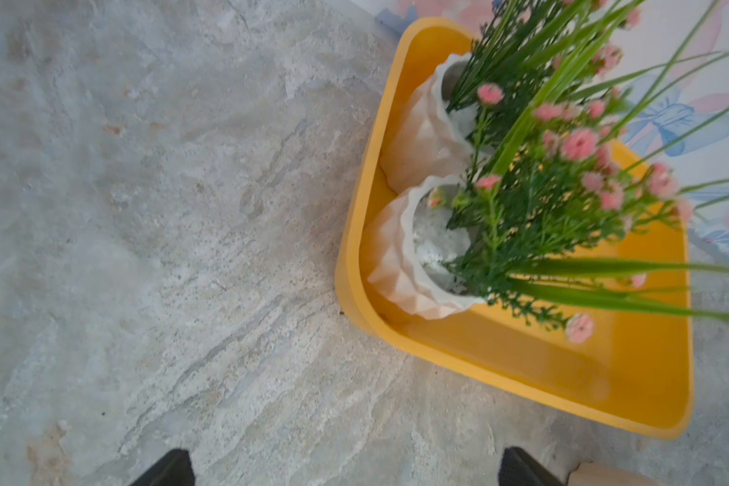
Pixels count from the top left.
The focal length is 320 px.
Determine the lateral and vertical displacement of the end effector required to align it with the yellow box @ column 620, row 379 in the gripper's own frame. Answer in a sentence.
Move the gripper 11.3 inches to the right and 6.1 inches down.
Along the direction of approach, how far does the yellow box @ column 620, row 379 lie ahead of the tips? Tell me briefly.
About 7.6 inches.
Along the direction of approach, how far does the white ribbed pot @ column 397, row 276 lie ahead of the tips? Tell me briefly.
About 4.8 inches.
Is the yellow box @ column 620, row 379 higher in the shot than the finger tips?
Yes.
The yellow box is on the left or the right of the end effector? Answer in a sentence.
I'm going with right.
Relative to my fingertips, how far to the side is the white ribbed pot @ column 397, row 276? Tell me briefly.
1.3 inches to the right, approximately.
